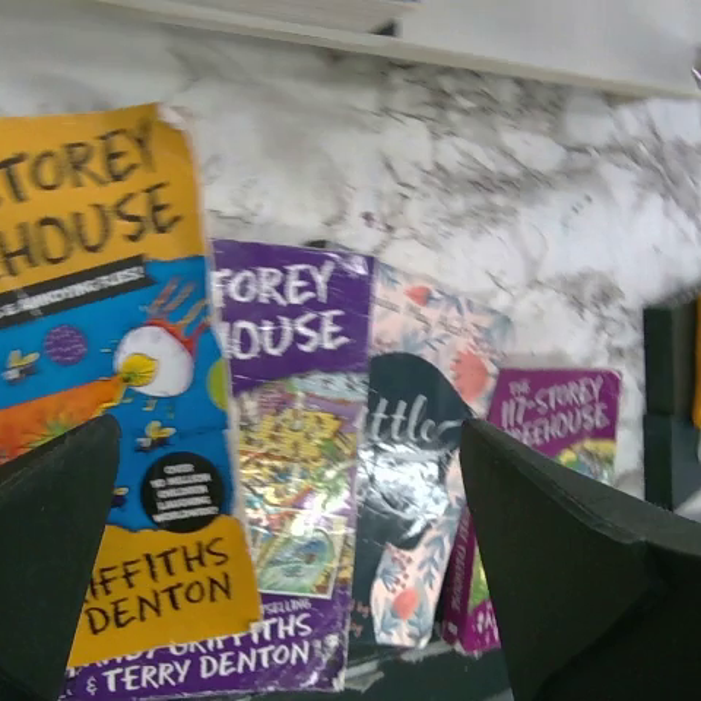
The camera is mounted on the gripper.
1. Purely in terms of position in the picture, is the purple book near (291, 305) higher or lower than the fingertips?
In the picture, the purple book near (291, 305) appears higher than the fingertips.
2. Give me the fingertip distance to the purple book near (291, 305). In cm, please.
That's about 10.6 centimetres.
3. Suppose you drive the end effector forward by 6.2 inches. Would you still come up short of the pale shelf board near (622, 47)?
yep
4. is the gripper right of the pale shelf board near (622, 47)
nope
